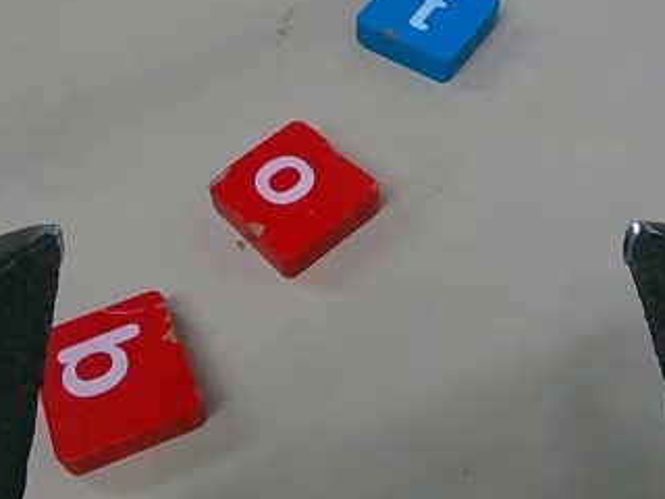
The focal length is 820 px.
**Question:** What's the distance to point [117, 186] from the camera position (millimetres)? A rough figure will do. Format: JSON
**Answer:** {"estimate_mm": 203}

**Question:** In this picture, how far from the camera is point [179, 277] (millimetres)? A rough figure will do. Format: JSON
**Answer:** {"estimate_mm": 188}

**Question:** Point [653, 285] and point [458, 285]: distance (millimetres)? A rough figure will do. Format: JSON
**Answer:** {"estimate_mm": 85}

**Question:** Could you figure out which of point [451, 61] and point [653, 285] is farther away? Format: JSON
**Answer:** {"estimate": "point [451, 61]"}

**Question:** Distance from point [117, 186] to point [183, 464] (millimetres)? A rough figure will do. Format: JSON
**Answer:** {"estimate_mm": 73}

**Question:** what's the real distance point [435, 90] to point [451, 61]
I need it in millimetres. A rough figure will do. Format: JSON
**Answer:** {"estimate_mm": 9}

